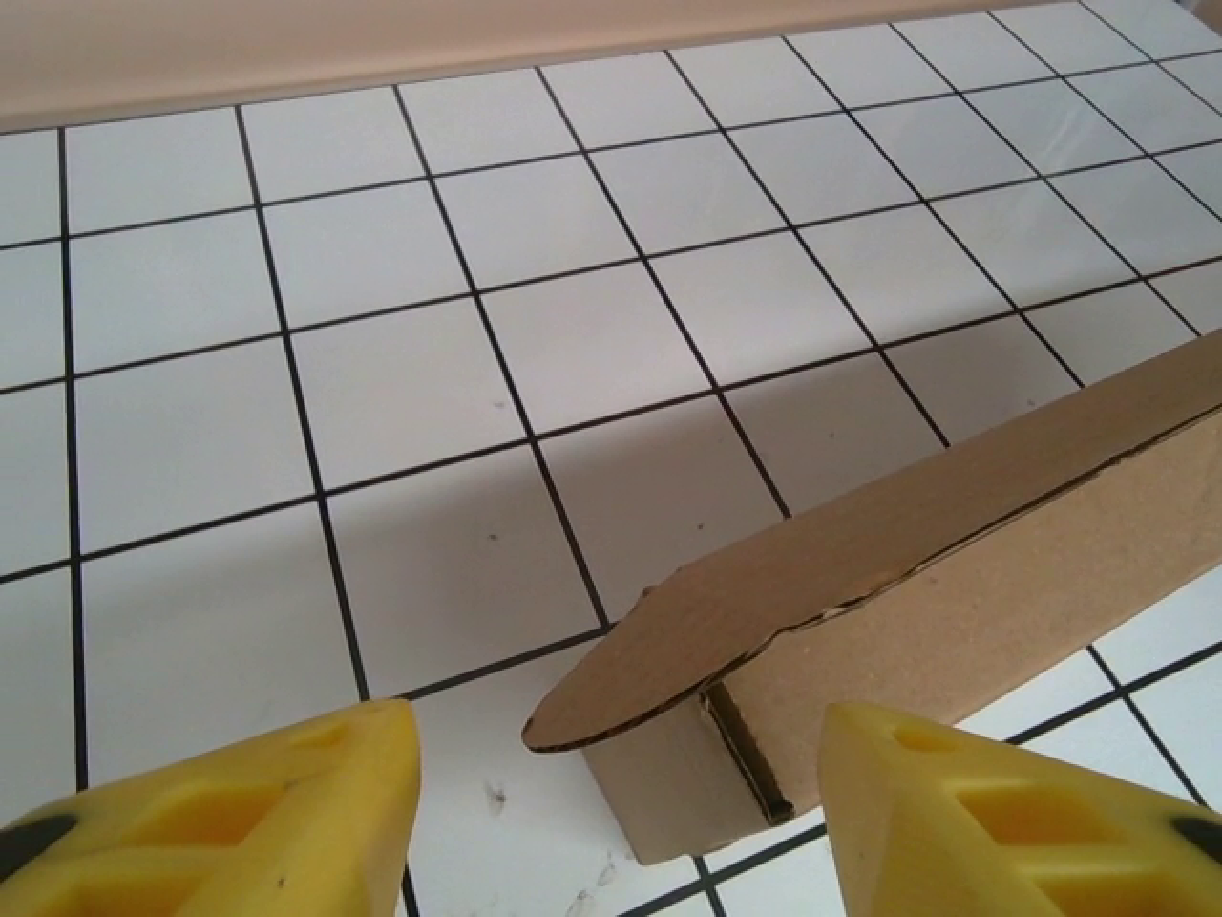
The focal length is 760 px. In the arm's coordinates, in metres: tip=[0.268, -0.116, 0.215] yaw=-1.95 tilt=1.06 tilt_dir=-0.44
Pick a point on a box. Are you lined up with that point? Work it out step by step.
Box: at (951, 577)
Spot straight below the gripper: (551, 886)
Error right in the image ≈ 0.082 m
Error up in the image ≈ 0.050 m
Image right, in the arm's axes = (cos(yaw), sin(yaw)) = (cos(-1.95), sin(-1.95)) = (-0.370, -0.929)
Image up, in the arm's axes = (-sin(yaw), cos(yaw)) = (0.929, -0.370)
Move = error right × image right + error up × image up = 0.082 × (-0.370, -0.929) + 0.050 × (0.929, -0.370) = (0.016, -0.095) m
New position = tip + move = (0.268, -0.116) + (0.016, -0.095) = (0.284, -0.211) m
Length of the move = √(0.016² + (-0.095)²) = 0.096 m
Lined up (within 0.02 m)? 0.096 ≥ 0.02, so no
